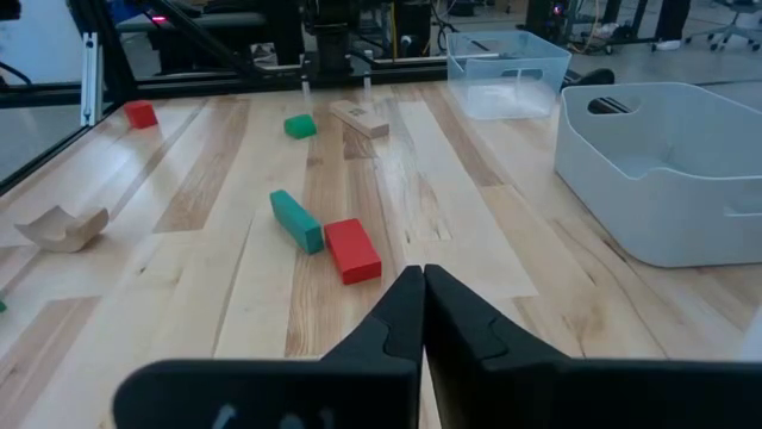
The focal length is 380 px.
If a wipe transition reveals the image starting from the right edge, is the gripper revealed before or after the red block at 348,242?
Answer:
before
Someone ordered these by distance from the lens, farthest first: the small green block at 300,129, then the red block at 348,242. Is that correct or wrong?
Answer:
correct
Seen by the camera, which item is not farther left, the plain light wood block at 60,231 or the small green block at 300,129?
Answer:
the small green block
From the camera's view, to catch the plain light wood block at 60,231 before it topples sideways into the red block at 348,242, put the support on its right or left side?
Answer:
right
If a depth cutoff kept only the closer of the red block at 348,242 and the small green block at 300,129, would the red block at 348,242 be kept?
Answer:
yes
